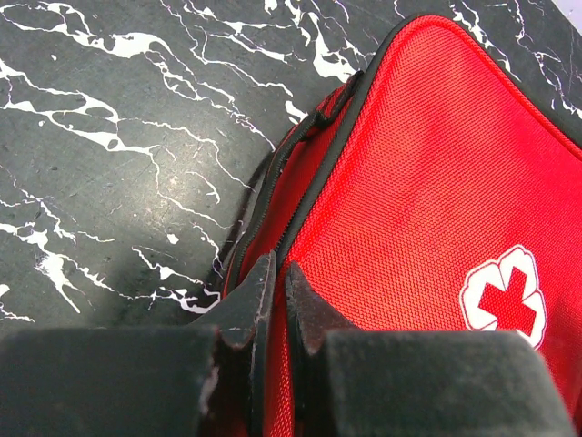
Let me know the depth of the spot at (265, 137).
0.245 meters.
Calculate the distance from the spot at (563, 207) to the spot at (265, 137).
0.192 meters.
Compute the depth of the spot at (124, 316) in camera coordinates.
0.206 meters.
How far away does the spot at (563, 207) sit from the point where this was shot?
0.215 meters.
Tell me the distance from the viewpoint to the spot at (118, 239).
0.208 meters.
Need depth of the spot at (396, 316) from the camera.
0.164 meters.
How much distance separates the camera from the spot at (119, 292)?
0.206 meters.
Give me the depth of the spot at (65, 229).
0.198 meters.
